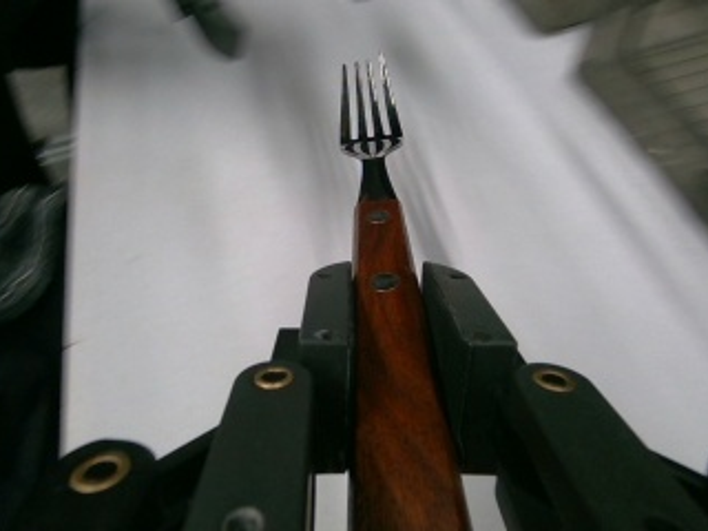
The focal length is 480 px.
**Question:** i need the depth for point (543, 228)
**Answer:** Looks like 8 inches.

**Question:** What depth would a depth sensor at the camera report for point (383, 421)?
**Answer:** It's 3 inches away.

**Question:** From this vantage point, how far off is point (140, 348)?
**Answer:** 8 inches, roughly.

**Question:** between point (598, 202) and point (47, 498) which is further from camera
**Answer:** Point (598, 202) is farther.

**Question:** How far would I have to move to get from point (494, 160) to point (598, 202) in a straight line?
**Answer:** roughly 2 inches

